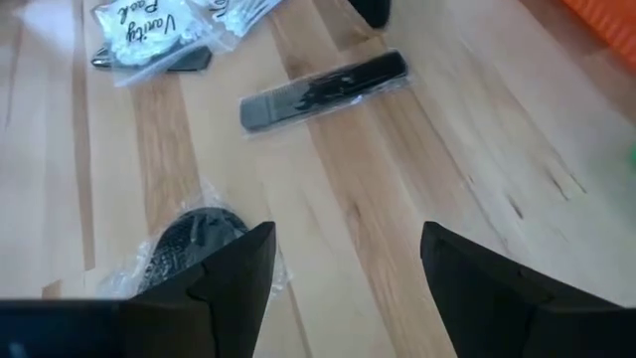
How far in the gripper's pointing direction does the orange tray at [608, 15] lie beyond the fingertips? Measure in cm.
11.6 centimeters
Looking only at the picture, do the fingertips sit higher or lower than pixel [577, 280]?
higher
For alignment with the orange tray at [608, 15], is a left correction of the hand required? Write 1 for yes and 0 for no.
0
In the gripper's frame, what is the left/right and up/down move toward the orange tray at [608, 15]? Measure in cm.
right 16.1 centimeters, up 8.0 centimeters
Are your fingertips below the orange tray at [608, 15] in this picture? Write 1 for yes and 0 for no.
1
